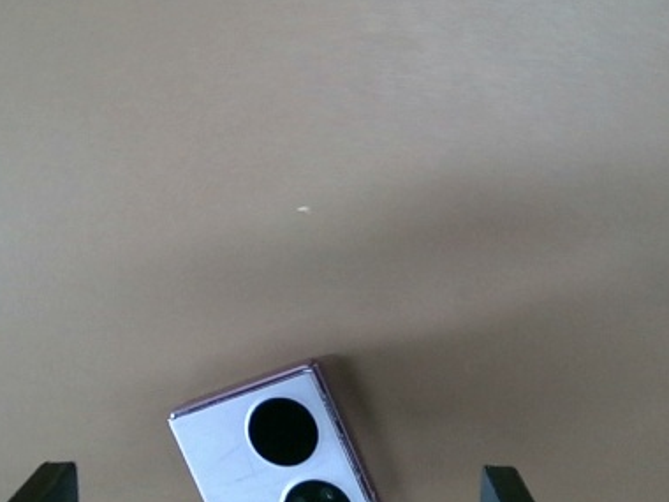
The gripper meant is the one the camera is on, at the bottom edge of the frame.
- Do you know how far the fingertips are from the small squarish phone?
[1] 5.7 inches [2] 3.9 inches [3] 8.5 inches
- [1]
